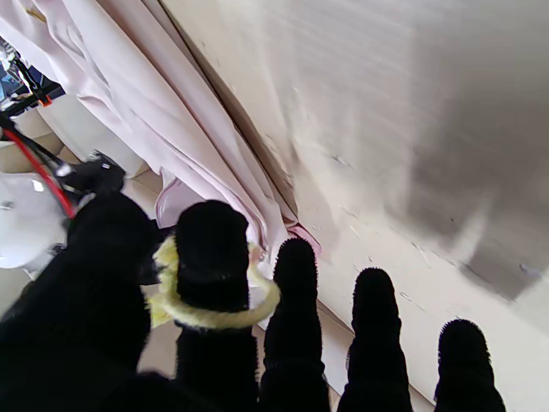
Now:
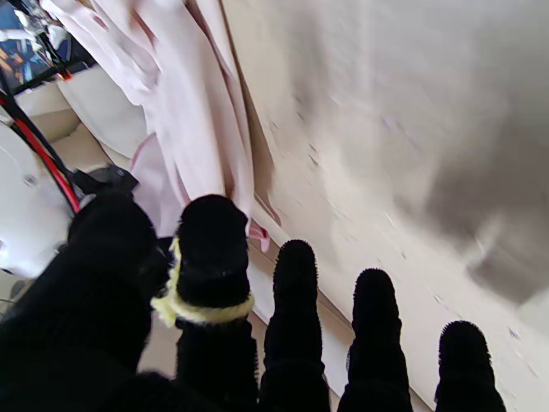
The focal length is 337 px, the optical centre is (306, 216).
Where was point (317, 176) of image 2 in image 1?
[306, 191]
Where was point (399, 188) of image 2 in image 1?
[377, 203]
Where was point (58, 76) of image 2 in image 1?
[38, 102]
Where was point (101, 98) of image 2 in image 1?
[84, 119]
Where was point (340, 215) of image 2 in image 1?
[329, 224]
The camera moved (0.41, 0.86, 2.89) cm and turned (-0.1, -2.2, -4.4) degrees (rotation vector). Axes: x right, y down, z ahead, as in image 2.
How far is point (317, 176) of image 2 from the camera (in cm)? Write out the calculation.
Same point in image 1: (306, 191)
Lens distortion: small
Without the rotation = (306, 191) rotated by (0.1, 2.2, 4.4) degrees = (321, 191)
Parallax in y = 191 - 176 = 15 px
Pixels from centre = 191 - 216 = -25 px
Depth = (focal length * move down - pixels from centre * move ahead) / parallax = (337 * 0.86 - (-25) * 2.89) / 15 = (289.82 - (-72.25)) / 15 = 362.07 / 15 = 24.1 cm
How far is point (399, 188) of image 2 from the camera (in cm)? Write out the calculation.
Same point in image 1: (377, 203)
Lens distortion: small
Without the rotation = (377, 203) rotated by (0.1, 2.2, 4.4) degrees = (391, 208)
Parallax in y = 208 - 188 = 20 px
Pixels from centre = 208 - 216 = -8 px
Depth = (focal length * move down - pixels from centre * move ahead) / parallax = (337 * 0.86 - (-8) * 2.89) / 20 = (289.82 - (-23.12)) / 20 = 312.94 / 20 = 15.6 cm
